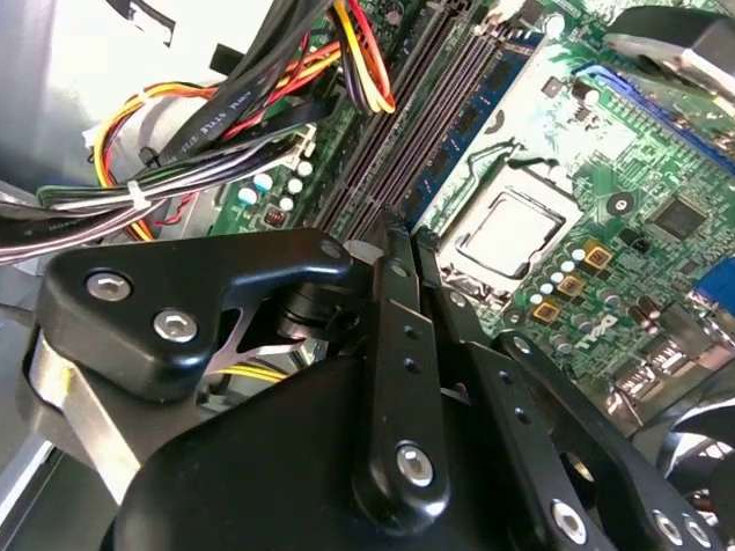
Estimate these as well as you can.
### Which is the far one, the spot at pixel (448, 131) or the spot at pixel (309, 107)?
the spot at pixel (448, 131)

### Is it the case that the spot at pixel (17, 54) is closer to the camera than the spot at pixel (269, 419)?
no

### How far from the camera would you say the spot at pixel (235, 259) is?
approximately 3.6 in

### How far from the camera would you say the spot at pixel (235, 193) is?
approximately 7.9 in

### What is the distance between the spot at pixel (269, 419) and the spot at pixel (235, 193), measured point to point?
approximately 5.9 in

### what's the real distance the spot at pixel (309, 107) to the spot at pixel (397, 136)
approximately 2.1 in

### What's the length of the vector from the spot at pixel (235, 259) to the spot at pixel (448, 131)?
approximately 4.7 in

